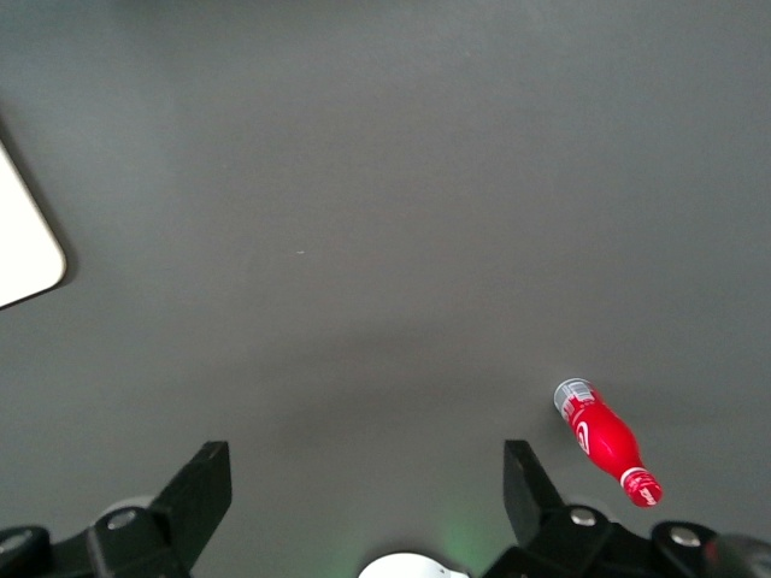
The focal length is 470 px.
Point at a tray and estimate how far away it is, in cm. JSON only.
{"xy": [25, 242], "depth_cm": 54.3}
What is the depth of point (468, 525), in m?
0.64
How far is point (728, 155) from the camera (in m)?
0.51
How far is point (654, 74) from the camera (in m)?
0.49
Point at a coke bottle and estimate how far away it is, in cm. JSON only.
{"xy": [606, 442], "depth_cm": 46.1}
